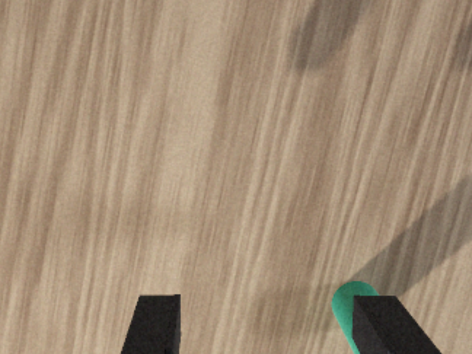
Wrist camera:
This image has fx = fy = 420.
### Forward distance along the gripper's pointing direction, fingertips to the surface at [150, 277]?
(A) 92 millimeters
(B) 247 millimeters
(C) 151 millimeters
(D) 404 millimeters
A

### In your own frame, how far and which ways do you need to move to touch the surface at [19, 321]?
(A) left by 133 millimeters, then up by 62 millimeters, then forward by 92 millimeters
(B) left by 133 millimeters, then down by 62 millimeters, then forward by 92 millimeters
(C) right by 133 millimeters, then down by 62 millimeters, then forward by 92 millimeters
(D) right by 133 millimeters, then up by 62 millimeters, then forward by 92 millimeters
B

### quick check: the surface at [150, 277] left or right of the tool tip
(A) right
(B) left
B

